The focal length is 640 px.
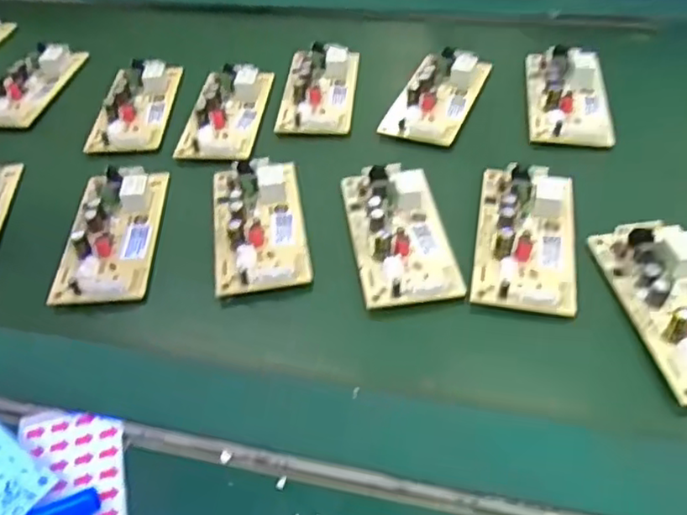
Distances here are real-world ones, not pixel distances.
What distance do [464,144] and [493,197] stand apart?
0.065m

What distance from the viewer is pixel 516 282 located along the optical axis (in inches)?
13.87

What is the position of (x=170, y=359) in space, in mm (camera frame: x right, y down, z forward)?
(-97, 57, 358)

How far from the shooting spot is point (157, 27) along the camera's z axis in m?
0.619

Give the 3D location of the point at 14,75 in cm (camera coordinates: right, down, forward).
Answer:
(-28.0, -15.6, 54.2)

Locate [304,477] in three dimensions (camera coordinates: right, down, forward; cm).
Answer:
(-1.8, 10.0, 28.8)

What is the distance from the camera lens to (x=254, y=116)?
1.614ft

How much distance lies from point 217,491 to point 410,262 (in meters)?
0.163

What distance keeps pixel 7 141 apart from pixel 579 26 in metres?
0.483

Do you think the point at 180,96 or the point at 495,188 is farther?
the point at 180,96

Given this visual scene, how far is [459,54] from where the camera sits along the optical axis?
502mm

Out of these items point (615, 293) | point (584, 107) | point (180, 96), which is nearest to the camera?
point (615, 293)

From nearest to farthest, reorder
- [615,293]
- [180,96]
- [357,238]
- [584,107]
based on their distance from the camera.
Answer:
[615,293], [357,238], [584,107], [180,96]

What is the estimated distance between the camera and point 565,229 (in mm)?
382

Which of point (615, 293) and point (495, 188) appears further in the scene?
point (495, 188)

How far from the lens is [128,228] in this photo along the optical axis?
407mm

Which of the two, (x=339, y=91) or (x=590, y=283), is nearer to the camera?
(x=590, y=283)

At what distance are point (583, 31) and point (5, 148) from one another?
482 millimetres

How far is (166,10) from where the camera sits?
0.645m

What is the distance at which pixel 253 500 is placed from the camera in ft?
0.925

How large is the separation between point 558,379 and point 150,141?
336 millimetres

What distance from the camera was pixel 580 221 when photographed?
15.21 inches

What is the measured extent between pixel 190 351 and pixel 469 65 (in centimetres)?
30.7
